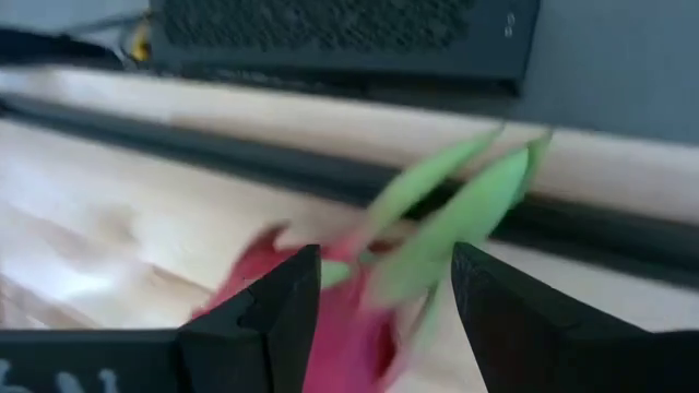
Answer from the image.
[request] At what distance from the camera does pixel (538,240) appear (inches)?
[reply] I'd estimate 5.6 inches.
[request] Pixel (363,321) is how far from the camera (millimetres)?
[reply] I'd estimate 134 millimetres.
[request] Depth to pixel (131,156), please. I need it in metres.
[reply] I'd say 0.273 metres.
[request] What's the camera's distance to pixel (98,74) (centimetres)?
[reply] That's 27.0 centimetres.
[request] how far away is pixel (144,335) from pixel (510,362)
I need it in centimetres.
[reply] It comes to 6.8 centimetres.
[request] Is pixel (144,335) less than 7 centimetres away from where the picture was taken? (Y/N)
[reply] Y
